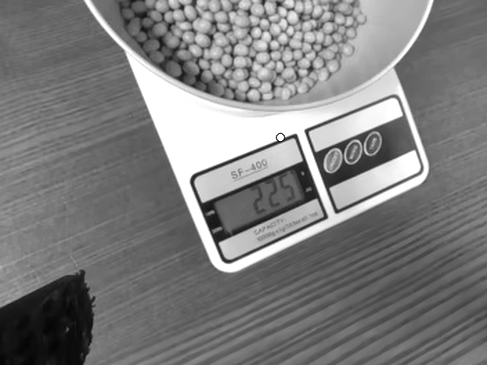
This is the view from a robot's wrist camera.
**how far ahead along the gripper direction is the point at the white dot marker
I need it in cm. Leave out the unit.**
17.2

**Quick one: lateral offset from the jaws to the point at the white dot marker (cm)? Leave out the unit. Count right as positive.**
-1.7

